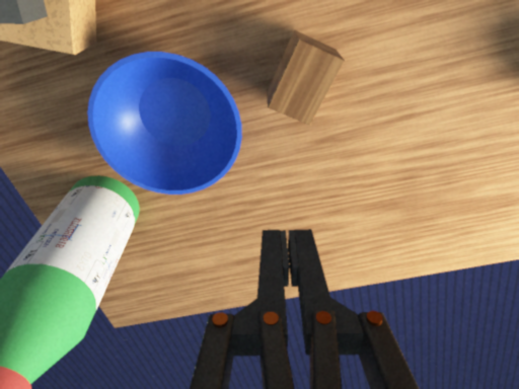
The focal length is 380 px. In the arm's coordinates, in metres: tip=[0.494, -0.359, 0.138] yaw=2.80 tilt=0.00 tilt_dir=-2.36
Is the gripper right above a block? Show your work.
Block: pixel (303, 78)
Spot straight below the gripper: (274, 120)
Offset right in the image ~ 0.015 m
Offset up in the image ~ 0.037 m
Image right, in the arm's axes = (cos(yaw), sin(yaw)) = (cos(2.80), sin(2.80)) = (-0.942, 0.335)
Image up, in the arm's axes = (-sin(yaw), cos(yaw)) = (-0.335, -0.942)
Move = offset right * image right + offset up * image up = 0.015 * (-0.942, 0.335) + 0.037 * (-0.335, -0.942) = (-0.027, -0.030) m
Goal = tip + move = (0.494, -0.359) + (-0.027, -0.030) = (0.467, -0.389) m
Length of the move = sqrt((-0.027)**2 + (-0.030)**2) = 0.040 m
Lined up (within 0.02 m)? 0.040 >= 0.02, so no
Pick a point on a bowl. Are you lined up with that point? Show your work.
Bowl: pixel (164, 123)
Spot straight below the gripper: (274, 120)
Offset right in the image ~ -0.076 m
Offset up in the image ~ 0.001 m
Image right, in the arm's axes = (cos(yaw), sin(yaw)) = (cos(2.80), sin(2.80)) = (-0.942, 0.335)
Image up, in the arm's axes = (-sin(yaw), cos(yaw)) = (-0.335, -0.942)
Move = offset right * image right + offset up * image up = -0.076 * (-0.942, 0.335) + 0.001 * (-0.335, -0.942) = (0.071, -0.026) m
Goal = tip + move = (0.494, -0.359) + (0.071, -0.026) = (0.565, -0.385) m
Length of the move = sqrt(0.071**2 + (-0.026)**2) = 0.076 m
Lined up (within 0.02 m)? 0.076 >= 0.02, so no
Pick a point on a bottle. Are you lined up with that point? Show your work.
Bottle: pixel (62, 278)
Spot straight below the gripper: (274, 120)
Offset right in the image ~ -0.118 m
Offset up in the image ~ -0.047 m
Image right, in the arm's axes = (cos(yaw), sin(yaw)) = (cos(2.80), sin(2.80)) = (-0.942, 0.335)
Image up, in the arm's axes = (-sin(yaw), cos(yaw)) = (-0.335, -0.942)
Move = offset right * image right + offset up * image up = -0.118 * (-0.942, 0.335) + (-0.047) * (-0.335, -0.942) = (0.127, 0.005) m
Goal = tip + move = (0.494, -0.359) + (0.127, 0.005) = (0.621, -0.354) m
Length of the move = sqrt(0.127**2 + 0.005**2) = 0.127 m
Lined up (within 0.02 m)? 0.127 >= 0.02, so no
